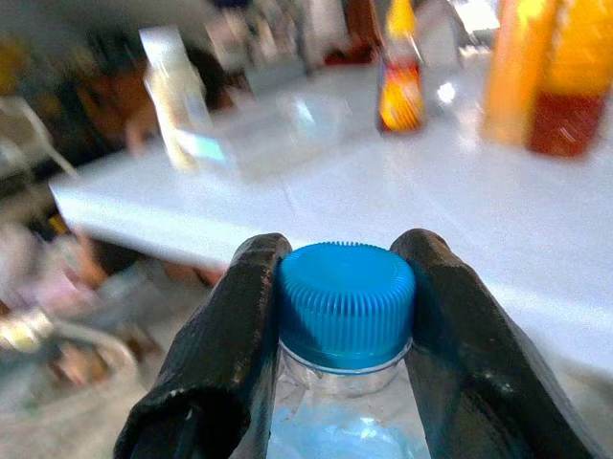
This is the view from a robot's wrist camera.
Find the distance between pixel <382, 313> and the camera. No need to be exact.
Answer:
7 cm
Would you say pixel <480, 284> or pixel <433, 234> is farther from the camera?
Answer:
pixel <433, 234>
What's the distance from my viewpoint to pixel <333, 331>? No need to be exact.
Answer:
7 cm
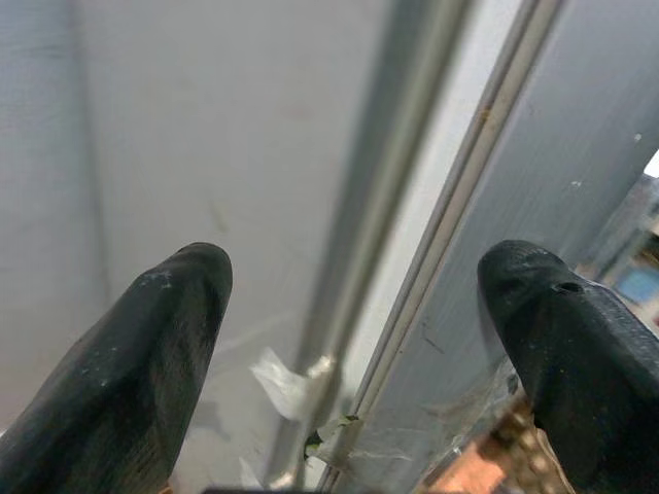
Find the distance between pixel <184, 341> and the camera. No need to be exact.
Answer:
7 cm
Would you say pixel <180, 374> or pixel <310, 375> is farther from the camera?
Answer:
pixel <310, 375>
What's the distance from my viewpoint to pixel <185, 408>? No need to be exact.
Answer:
8 cm
